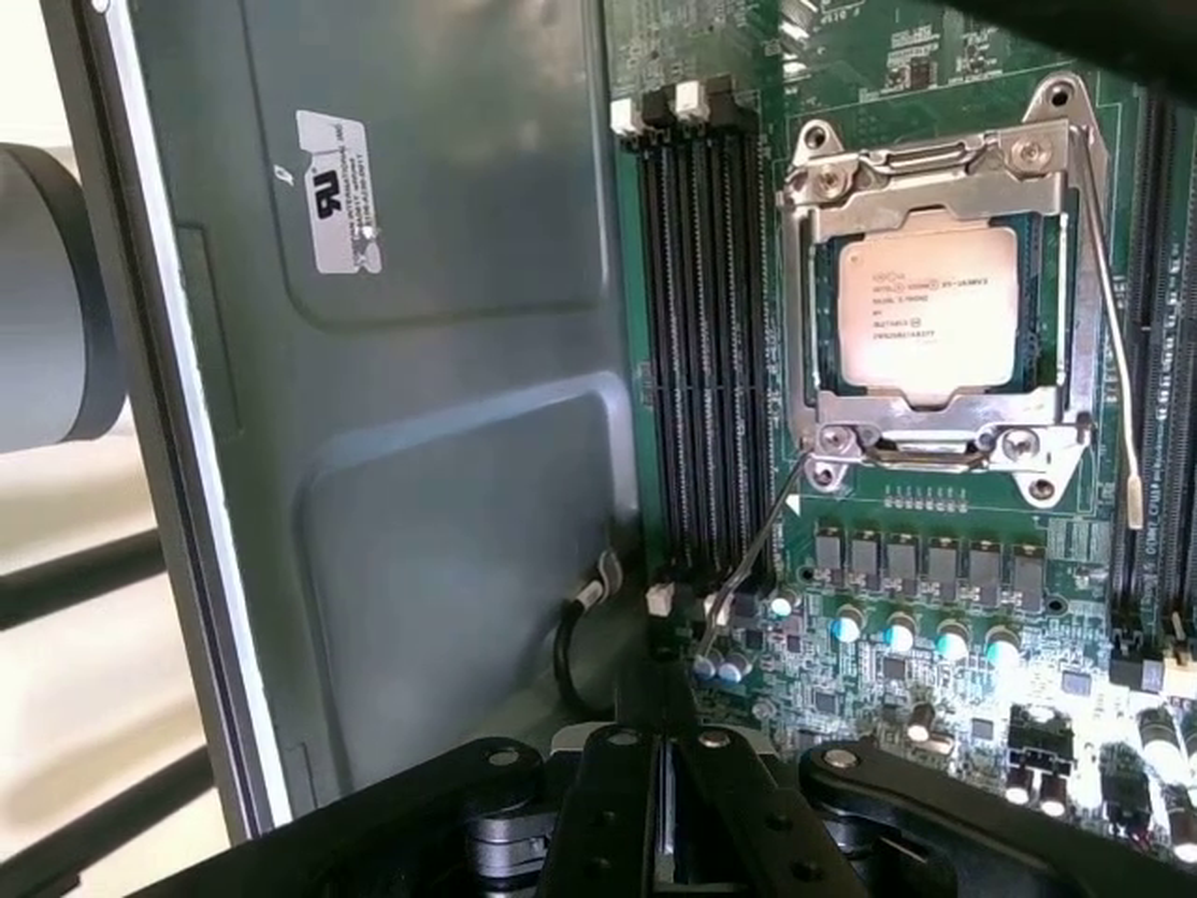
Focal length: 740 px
[request] So how long's the white sticker at pixel (339, 188)? Roughly is fine. Spell it out.
[reply] Three centimetres.
[request] The green motherboard at pixel (1061, 593) and the white sticker at pixel (339, 188): distance? Roughly is fine. Spell it out.
[reply] Twenty centimetres.
[request] So which is further, the white sticker at pixel (339, 188) or the green motherboard?
[reply] The green motherboard.
